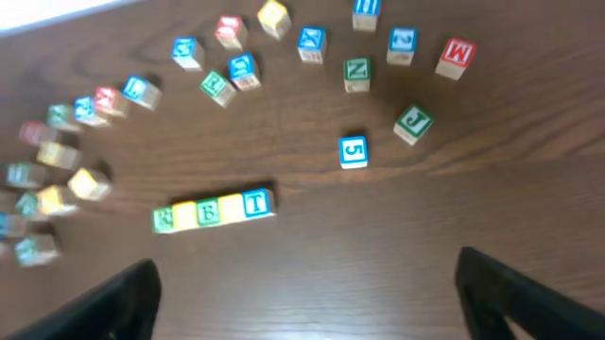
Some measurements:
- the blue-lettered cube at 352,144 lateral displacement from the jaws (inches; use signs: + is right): +2.3
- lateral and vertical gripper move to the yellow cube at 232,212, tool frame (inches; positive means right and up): (-3.2, -5.0)
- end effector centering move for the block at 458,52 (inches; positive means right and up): (+7.1, +1.9)
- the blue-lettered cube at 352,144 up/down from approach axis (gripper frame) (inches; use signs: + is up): -1.9
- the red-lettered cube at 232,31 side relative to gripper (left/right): left
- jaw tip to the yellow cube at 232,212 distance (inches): 11.0
